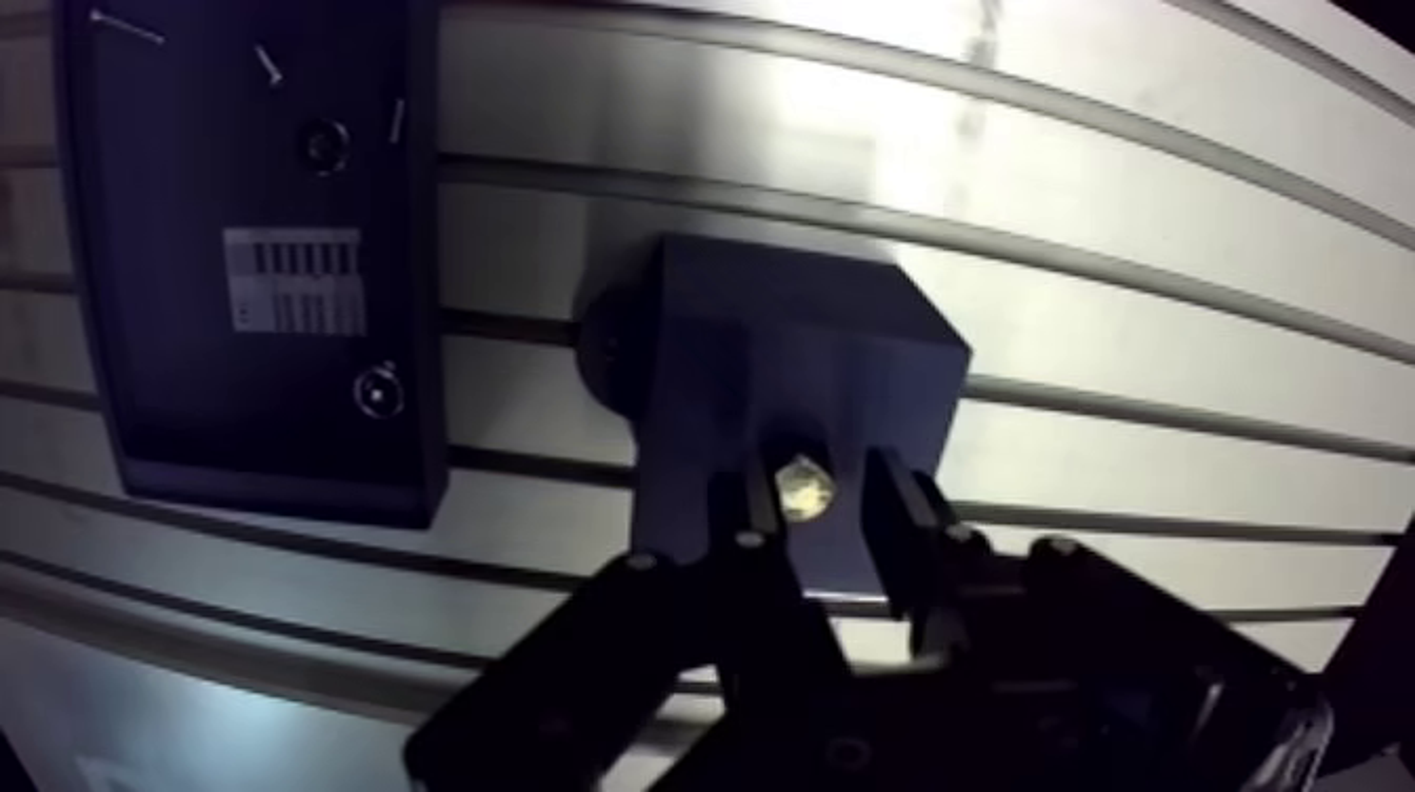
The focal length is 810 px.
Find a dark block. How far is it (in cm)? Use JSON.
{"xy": [813, 357], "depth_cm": 18.3}
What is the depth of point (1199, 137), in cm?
22.6
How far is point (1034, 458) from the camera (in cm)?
27.5
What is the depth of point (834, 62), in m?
0.219
